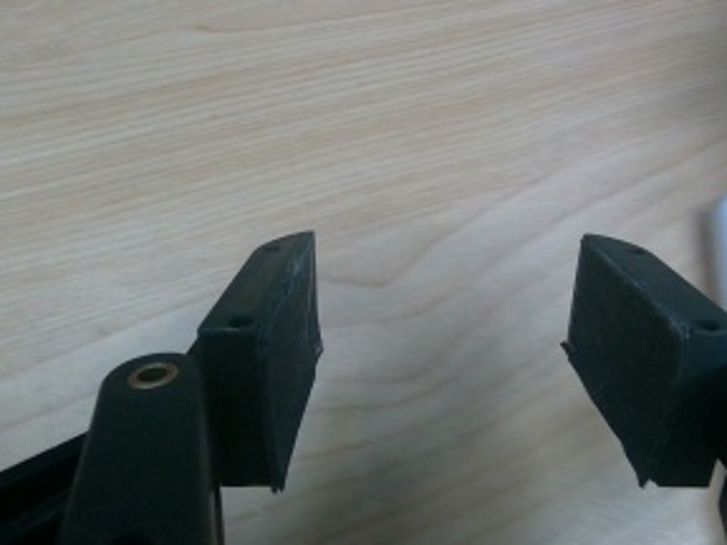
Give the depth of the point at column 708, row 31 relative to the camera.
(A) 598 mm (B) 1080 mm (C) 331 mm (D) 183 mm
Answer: D
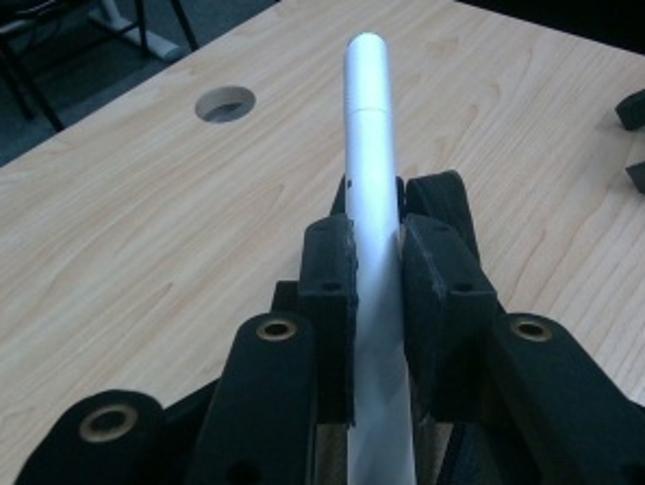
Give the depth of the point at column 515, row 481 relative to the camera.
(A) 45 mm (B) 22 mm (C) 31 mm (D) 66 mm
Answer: D
